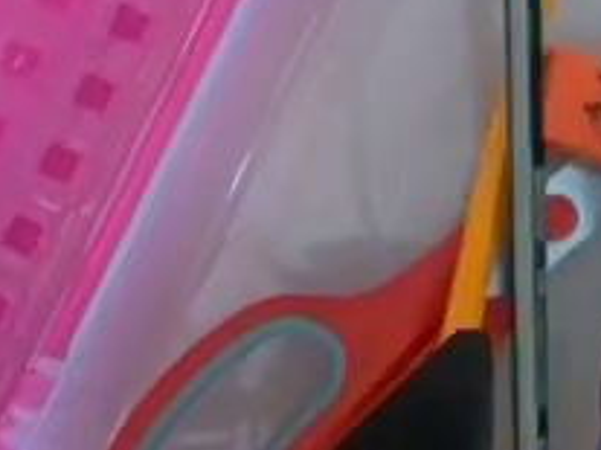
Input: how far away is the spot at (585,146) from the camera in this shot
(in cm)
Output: 20.0 cm
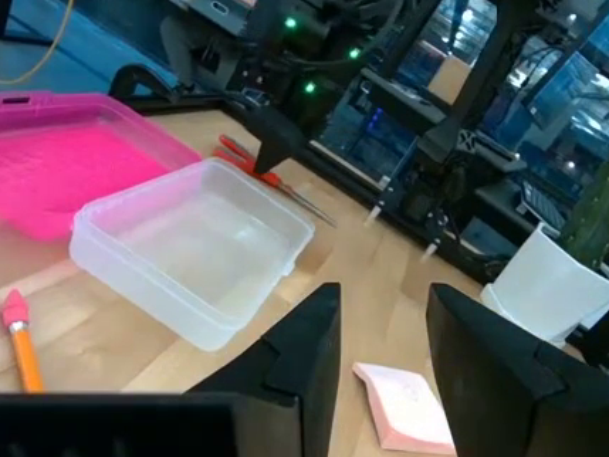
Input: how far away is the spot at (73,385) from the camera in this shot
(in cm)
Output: 26.5 cm
